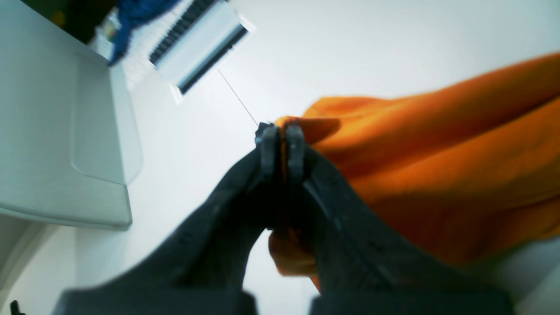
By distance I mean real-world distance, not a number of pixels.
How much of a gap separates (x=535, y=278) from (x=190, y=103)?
57.7 cm

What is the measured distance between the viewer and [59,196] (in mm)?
403

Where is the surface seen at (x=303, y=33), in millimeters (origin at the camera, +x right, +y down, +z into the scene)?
(35, -235, 441)

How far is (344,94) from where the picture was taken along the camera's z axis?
1.127 feet

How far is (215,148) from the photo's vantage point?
432 mm

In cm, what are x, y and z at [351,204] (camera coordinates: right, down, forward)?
(2.0, 1.3, 7.3)

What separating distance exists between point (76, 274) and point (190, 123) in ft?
1.294

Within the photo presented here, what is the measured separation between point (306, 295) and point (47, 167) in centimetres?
49.7

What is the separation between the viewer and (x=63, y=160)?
17.93 inches

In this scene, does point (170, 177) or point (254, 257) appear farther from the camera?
point (170, 177)

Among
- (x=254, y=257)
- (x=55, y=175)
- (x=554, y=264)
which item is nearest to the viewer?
(x=554, y=264)

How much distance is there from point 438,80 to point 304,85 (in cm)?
18.6

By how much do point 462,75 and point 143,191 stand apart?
1.847 ft

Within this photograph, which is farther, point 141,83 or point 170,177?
point 141,83

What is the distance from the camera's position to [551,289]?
179 millimetres

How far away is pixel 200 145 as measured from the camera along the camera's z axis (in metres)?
0.456

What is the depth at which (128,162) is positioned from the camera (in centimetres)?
55.9

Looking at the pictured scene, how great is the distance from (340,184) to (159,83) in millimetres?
697

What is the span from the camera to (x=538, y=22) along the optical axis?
0.258 meters

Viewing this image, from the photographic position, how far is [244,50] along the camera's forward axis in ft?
1.665

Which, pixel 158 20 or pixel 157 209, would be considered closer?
pixel 157 209

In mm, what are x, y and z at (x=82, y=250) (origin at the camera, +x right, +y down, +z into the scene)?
(-440, 198, 511)

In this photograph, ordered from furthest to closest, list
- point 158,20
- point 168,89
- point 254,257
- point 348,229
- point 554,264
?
point 158,20
point 168,89
point 254,257
point 554,264
point 348,229
